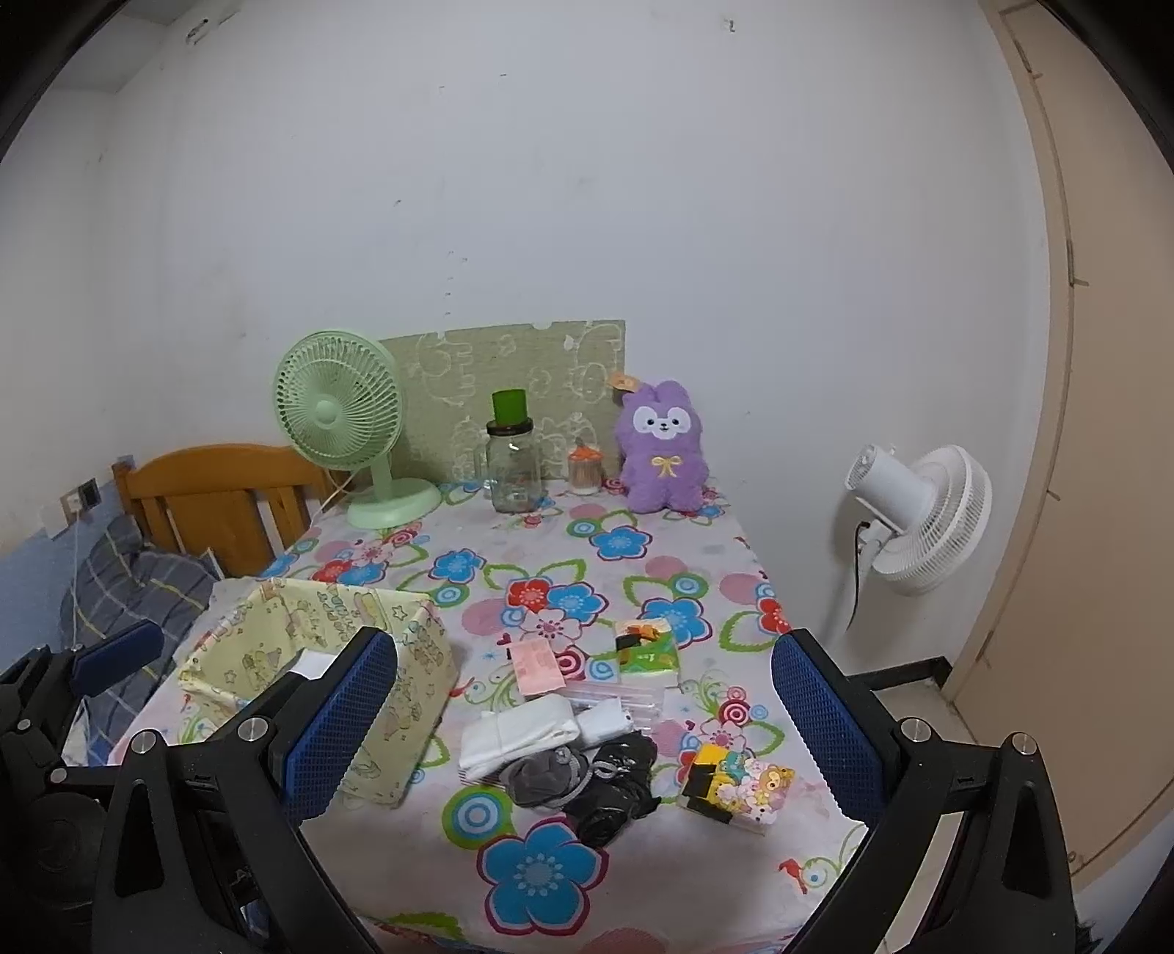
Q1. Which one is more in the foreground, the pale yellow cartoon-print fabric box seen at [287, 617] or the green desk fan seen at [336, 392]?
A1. the pale yellow cartoon-print fabric box

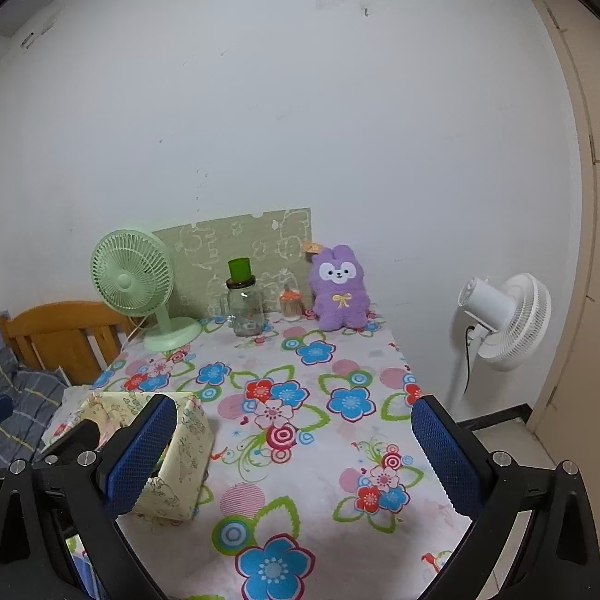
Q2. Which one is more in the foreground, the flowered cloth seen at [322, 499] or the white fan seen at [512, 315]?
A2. the flowered cloth

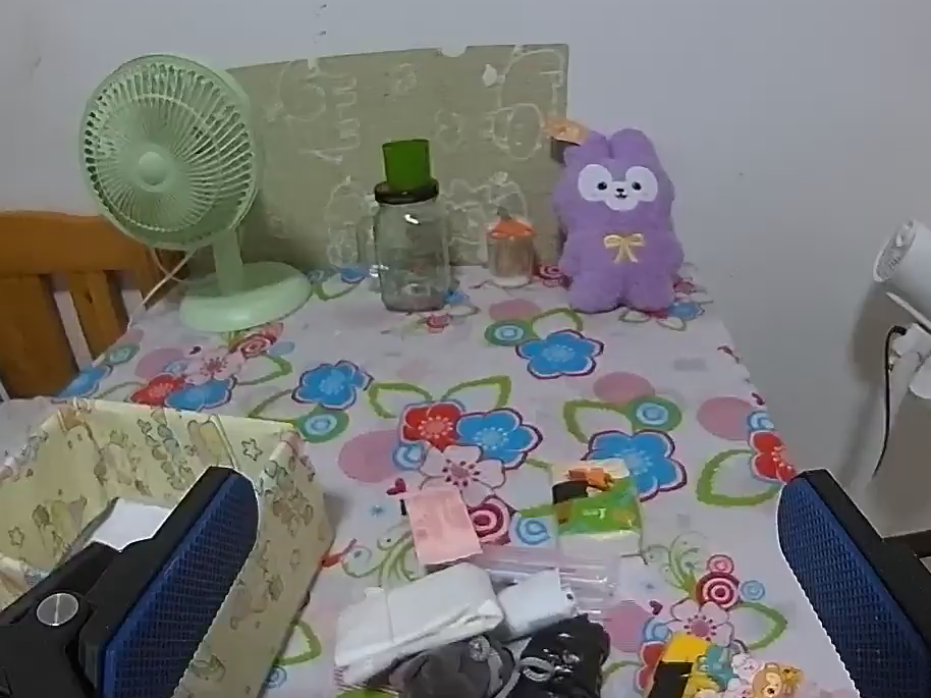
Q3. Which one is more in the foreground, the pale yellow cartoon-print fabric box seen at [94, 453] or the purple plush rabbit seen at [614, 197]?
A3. the pale yellow cartoon-print fabric box

